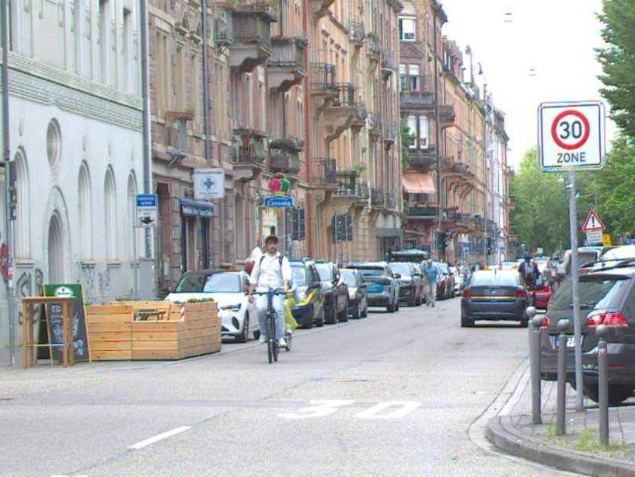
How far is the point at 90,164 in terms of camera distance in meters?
54.8

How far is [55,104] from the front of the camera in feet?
169

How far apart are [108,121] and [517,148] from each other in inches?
1264

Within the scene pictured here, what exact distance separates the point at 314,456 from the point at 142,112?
130 ft

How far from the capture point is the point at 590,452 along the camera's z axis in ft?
66.3

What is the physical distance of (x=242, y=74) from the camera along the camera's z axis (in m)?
76.3

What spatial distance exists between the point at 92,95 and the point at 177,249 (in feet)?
32.3

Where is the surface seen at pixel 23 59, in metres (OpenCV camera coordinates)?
(-5.31, -3.21, 48.67)

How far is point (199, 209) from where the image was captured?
67606 mm

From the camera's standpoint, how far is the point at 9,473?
2001cm

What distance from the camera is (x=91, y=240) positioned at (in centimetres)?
5466

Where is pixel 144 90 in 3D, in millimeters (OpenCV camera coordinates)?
(-3920, -3341, 61063)

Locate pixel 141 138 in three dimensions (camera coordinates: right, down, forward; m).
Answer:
(-3.96, -2.23, 60.46)

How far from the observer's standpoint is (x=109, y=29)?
5757cm

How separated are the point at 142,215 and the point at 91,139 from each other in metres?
5.85

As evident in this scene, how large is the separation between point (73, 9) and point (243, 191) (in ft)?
60.1

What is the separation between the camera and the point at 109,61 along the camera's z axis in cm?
5747

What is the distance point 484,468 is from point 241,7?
56.9m
